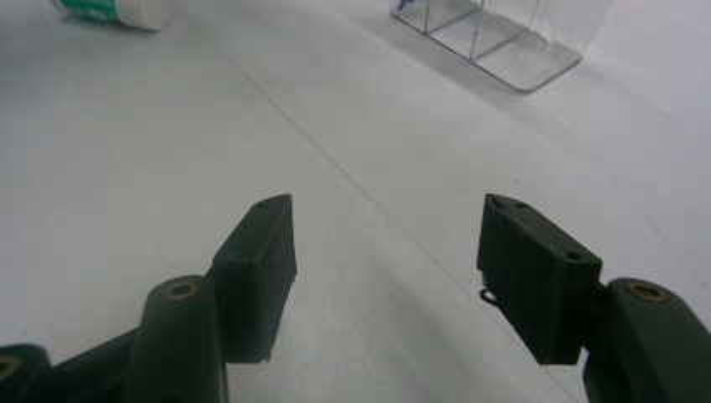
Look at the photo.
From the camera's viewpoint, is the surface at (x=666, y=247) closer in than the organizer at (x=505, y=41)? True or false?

True.

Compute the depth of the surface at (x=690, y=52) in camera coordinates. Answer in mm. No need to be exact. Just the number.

225

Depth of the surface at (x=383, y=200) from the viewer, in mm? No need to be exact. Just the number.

175

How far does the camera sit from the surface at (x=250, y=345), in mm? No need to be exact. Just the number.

74

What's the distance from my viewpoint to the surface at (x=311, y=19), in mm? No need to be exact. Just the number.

275

